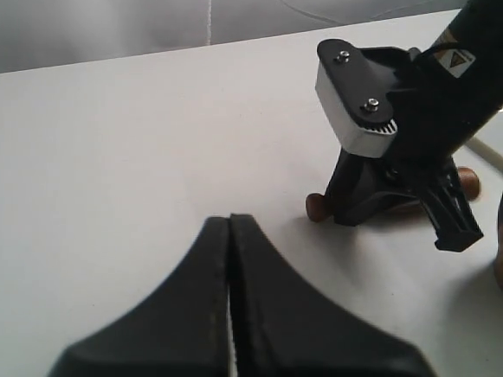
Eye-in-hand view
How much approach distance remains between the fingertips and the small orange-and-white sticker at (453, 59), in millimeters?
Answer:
That'd be 141 mm.
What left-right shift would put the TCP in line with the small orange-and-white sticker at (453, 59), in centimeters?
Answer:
It's 13 cm to the right.
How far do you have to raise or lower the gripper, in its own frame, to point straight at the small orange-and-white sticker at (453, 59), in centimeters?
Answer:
It's 4 cm up.
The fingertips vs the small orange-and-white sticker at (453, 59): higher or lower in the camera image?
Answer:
In the camera image, the fingertips appear lower than the small orange-and-white sticker at (453, 59).
